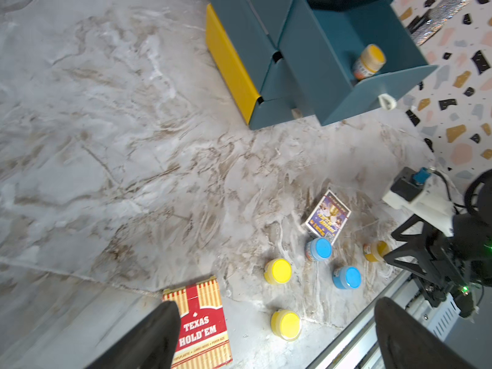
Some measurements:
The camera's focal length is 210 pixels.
Operator: to reach the teal drawer at (x=323, y=40) do the jaws go right? Return a boolean.
Robot: true
Operator: Say the depth of the teal drawer at (x=323, y=40).
Robot: 210 millimetres
Operator: Which direction, up or down in its own view, must the hand go to point right at the teal drawer at (x=323, y=40)?
Robot: up
